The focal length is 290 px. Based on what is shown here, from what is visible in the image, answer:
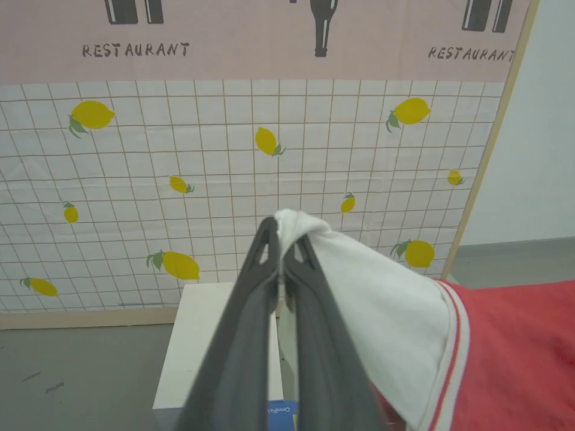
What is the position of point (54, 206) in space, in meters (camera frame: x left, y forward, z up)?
(0.481, 0.562, 0.017)

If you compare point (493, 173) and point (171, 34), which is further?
point (493, 173)

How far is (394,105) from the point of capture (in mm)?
558

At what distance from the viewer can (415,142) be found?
1.983 ft

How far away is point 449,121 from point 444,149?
0.193ft

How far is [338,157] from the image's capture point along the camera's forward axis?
23.50 inches

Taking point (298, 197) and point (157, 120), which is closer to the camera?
point (157, 120)

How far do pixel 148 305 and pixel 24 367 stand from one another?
32.2 centimetres

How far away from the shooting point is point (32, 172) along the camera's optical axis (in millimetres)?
519

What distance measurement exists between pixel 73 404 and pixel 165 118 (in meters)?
0.641

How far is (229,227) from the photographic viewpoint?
2.122 ft

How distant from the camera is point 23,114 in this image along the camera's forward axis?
0.465 metres

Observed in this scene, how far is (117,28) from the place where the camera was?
0.425m

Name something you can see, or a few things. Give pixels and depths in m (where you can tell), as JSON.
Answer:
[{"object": "white box", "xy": [203, 334]}, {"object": "backdrop", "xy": [186, 150], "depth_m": 0.543}, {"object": "white sleeve", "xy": [384, 305]}]

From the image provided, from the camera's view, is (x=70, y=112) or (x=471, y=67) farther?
(x=471, y=67)

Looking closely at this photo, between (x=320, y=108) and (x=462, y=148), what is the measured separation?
1.070 feet

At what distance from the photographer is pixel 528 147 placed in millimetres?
864

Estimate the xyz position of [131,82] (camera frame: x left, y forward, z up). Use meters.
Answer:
(0.266, 0.469, 0.227)
